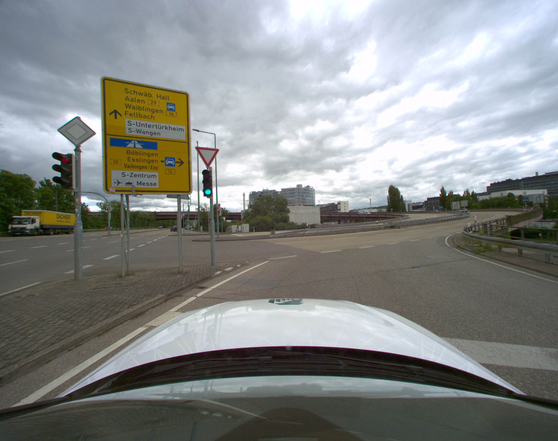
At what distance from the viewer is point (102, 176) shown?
5.69 meters

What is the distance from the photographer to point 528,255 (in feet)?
26.0

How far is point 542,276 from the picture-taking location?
5572 millimetres

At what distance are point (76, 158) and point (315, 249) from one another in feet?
33.4

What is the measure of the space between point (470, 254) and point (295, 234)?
15532mm

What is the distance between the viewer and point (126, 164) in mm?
6025

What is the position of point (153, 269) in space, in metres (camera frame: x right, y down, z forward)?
(-4.73, 1.79, 7.62)

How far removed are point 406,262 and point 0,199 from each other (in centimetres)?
5363

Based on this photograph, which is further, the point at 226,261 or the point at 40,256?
the point at 40,256

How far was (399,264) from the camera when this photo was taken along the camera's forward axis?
748 centimetres

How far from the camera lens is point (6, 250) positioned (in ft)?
43.0

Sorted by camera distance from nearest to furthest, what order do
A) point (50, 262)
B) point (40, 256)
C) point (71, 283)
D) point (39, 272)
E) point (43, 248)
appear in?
point (71, 283)
point (39, 272)
point (50, 262)
point (40, 256)
point (43, 248)

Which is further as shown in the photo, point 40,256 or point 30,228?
point 30,228

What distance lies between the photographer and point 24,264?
865 centimetres

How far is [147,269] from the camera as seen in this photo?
7.55m

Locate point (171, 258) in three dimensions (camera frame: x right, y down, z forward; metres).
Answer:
(-5.23, 1.83, 9.82)

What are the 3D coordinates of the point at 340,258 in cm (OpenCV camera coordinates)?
(247, 166, 894)

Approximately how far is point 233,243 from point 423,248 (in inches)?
504

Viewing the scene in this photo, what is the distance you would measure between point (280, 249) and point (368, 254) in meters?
4.94

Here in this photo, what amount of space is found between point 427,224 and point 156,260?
38.8m

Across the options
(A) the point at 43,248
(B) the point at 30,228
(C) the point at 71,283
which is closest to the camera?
(C) the point at 71,283

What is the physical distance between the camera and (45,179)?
140ft
